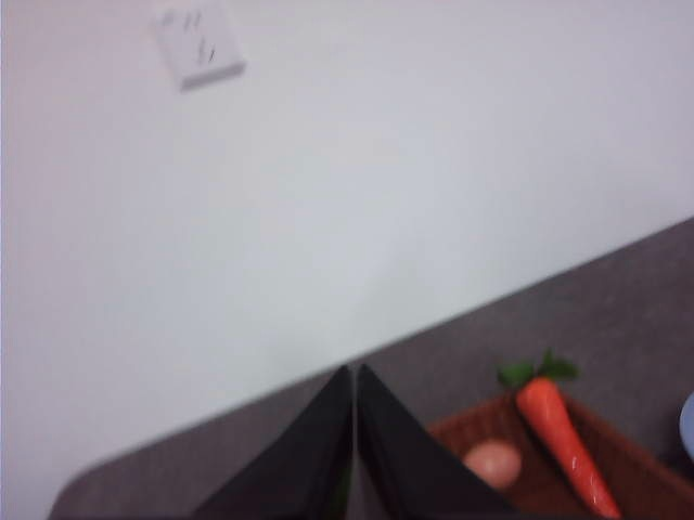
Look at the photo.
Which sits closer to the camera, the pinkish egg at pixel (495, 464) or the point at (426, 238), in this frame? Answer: The pinkish egg at pixel (495, 464)
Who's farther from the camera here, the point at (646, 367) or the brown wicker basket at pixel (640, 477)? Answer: The point at (646, 367)
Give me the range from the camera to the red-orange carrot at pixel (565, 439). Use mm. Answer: 449 mm
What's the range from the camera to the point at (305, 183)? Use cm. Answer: 72.4 cm
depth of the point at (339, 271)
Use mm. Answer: 764 mm
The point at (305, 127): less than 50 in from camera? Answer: Yep
